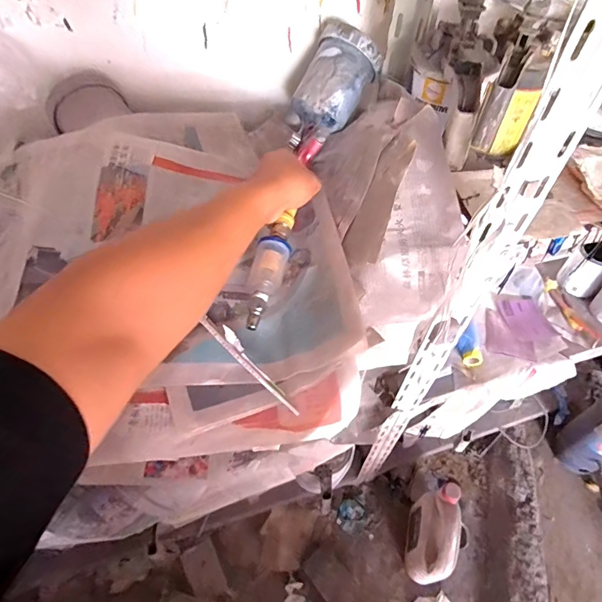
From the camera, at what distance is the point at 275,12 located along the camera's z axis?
1.910 ft

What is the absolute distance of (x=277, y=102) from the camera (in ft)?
2.210

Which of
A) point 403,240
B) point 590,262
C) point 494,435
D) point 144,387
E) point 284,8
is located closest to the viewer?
point 144,387

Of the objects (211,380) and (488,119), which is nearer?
(211,380)

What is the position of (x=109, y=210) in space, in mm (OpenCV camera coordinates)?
(-211, -102, 472)

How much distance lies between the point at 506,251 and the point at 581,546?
1259 mm

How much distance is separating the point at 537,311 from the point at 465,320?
1.851ft

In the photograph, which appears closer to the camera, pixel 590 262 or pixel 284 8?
pixel 284 8

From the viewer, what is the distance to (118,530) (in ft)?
2.613

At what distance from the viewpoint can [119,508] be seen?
771mm

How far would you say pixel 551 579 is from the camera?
3.857 feet

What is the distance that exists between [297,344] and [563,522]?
4.402 feet

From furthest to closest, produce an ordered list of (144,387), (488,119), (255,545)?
(255,545)
(488,119)
(144,387)

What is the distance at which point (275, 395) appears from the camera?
1.318 ft

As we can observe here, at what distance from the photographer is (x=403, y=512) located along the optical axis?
50.41 inches

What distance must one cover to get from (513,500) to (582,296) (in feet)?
2.210

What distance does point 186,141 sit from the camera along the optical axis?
22.49 inches

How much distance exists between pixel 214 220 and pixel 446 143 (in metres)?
0.294

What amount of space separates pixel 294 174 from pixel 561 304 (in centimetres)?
91.6

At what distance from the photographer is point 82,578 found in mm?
1136

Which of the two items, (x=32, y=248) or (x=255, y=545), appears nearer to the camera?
(x=32, y=248)

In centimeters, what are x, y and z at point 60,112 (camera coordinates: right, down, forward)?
(-31.0, -24.6, 55.2)

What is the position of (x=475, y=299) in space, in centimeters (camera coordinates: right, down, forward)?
(24.6, -0.3, 55.8)
